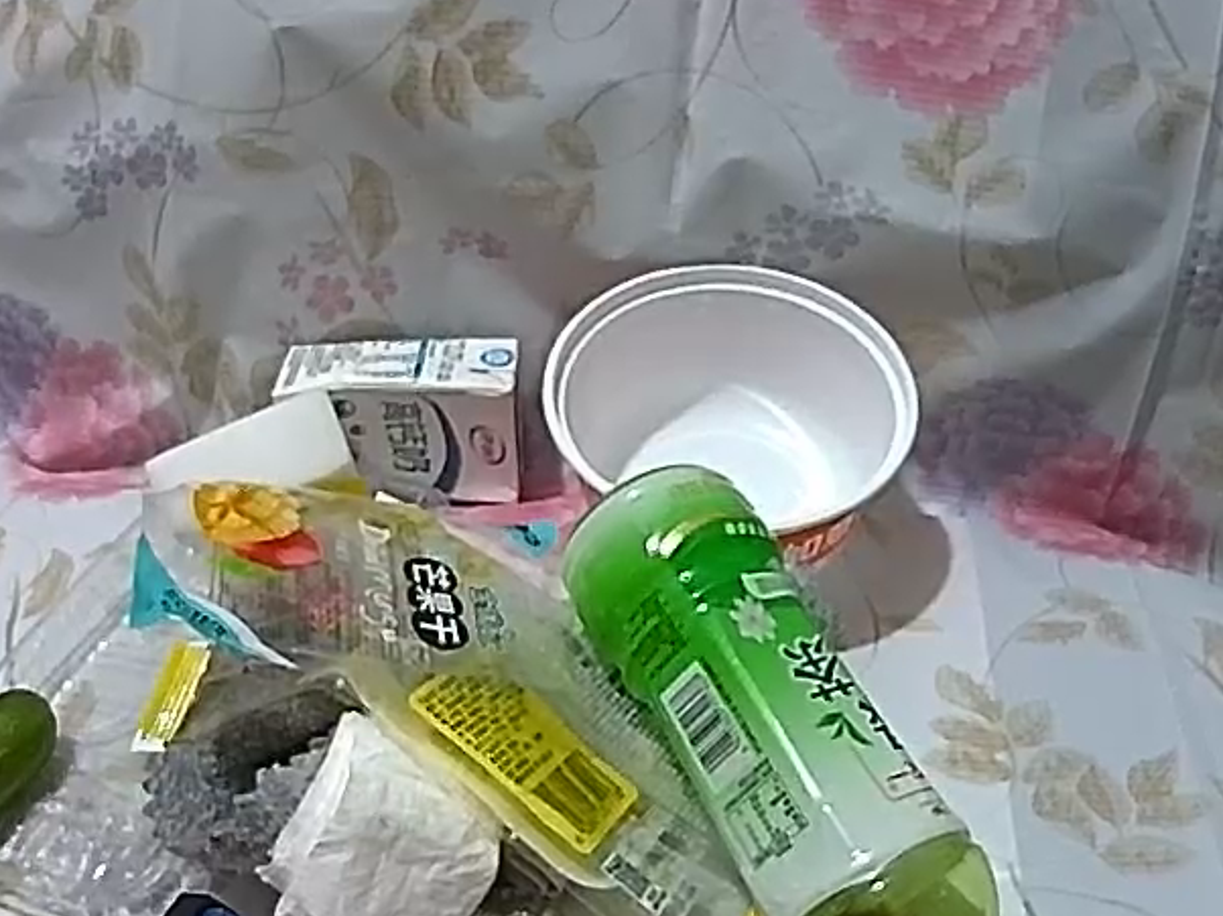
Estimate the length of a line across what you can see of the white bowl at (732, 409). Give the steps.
Real span ≈ 15.1 cm
Opposite edges: (550, 351), (914, 435)
Span in the image = √((914 − 550)² + (435 − 351)²) = 374 px
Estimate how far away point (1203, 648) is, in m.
0.492
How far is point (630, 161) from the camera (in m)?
0.504
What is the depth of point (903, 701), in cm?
47.1
